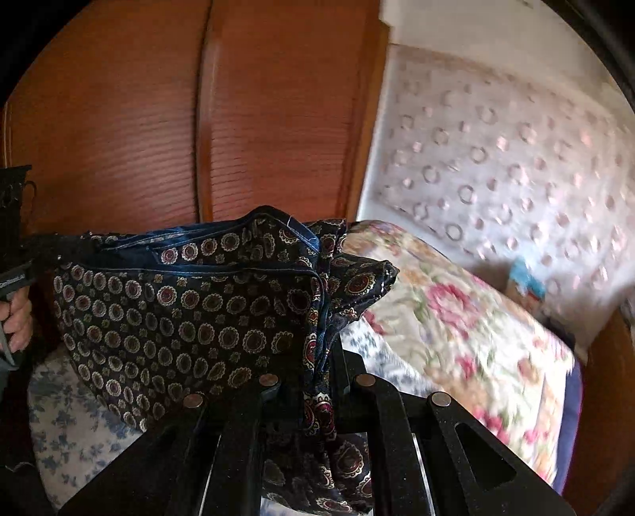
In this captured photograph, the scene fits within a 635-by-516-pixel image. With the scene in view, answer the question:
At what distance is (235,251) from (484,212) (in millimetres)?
1419

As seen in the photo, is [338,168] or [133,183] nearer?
[133,183]

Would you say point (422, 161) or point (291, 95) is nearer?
point (291, 95)

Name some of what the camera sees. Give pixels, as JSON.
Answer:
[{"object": "bed", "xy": [456, 329]}, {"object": "dark patterned garment", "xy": [190, 313]}]

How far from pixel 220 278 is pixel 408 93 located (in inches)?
61.62

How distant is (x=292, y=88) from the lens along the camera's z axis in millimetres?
697

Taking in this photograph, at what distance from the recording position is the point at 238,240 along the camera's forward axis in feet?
0.516

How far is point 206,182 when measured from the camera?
0.718m

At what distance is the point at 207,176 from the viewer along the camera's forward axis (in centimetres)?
70.7

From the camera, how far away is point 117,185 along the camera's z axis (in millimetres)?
518

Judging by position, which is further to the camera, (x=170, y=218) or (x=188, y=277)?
(x=170, y=218)

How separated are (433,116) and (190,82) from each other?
48.92 inches

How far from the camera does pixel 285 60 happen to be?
1.976ft

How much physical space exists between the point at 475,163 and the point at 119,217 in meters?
1.613

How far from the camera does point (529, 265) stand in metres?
1.013

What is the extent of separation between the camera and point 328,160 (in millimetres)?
1019

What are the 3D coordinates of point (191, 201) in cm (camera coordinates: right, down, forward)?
(-42.7, -23.9, 73.7)

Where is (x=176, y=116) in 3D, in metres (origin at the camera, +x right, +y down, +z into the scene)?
(-0.415, -0.457, 0.531)
